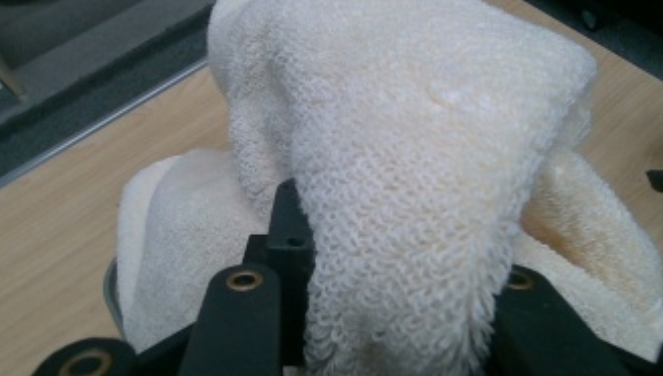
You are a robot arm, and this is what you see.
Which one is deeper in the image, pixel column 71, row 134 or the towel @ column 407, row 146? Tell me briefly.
I'd go with pixel column 71, row 134.
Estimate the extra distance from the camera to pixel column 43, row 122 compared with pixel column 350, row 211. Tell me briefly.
I'd say 123.8 centimeters.
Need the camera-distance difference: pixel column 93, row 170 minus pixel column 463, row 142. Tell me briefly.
Roughly 43.0 centimeters farther from the camera.
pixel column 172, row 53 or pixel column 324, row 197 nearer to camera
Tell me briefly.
The closer one is pixel column 324, row 197.
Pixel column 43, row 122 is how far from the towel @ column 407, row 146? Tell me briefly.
roughly 154.9 centimeters
